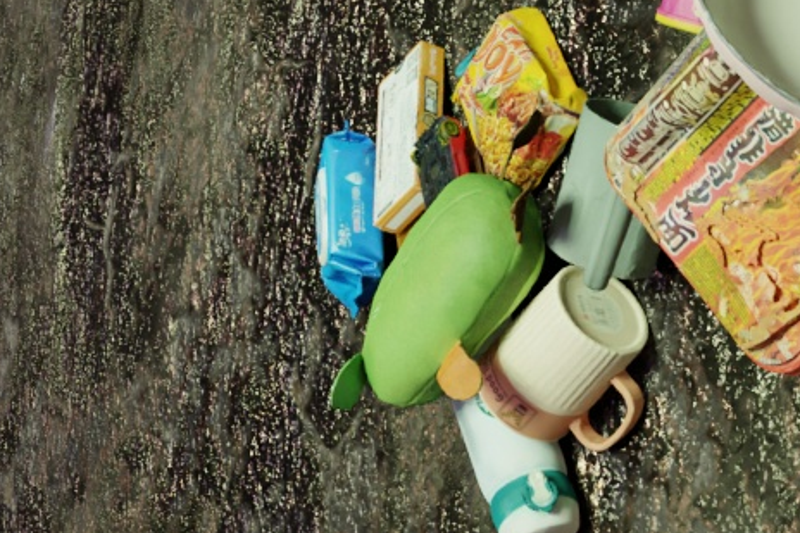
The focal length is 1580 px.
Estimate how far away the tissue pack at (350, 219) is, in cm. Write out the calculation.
Endpoints: (346, 125), (356, 315)
Physical size ≈ 16.7 cm
Apparent size = √((356 − 346)² + (315 − 125)²) = 190 px
Depth = focal length × physical size ÷ apparent size = 1580 × 16.7 ÷ 190 = 138.9 cm
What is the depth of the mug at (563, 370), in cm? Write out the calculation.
Endpoints: (584, 270), (584, 446)
Physical size ≈ 12.4 cm
Apparent size = 446 − 270 = 176 px
Depth = focal length × physical size ÷ apparent size = 1580 × 12.4 ÷ 176 = 111.3 cm
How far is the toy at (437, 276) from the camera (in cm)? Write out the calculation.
Endpoints: (508, 182), (390, 406)
Physical size ≈ 18.0 cm
Apparent size = √((508 − 390)² + (406 − 182)²) = 253 px
Depth = focal length × physical size ÷ apparent size = 1580 × 18.0 ÷ 253 = 112.4 cm
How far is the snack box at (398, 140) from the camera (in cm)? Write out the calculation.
Endpoints: (416, 44), (404, 230)
Physical size ≈ 15.8 cm
Apparent size = √((416 − 404)² + (230 − 44)²) = 186 px
Depth = focal length × physical size ÷ apparent size = 1580 × 15.8 ÷ 186 = 134.2 cm
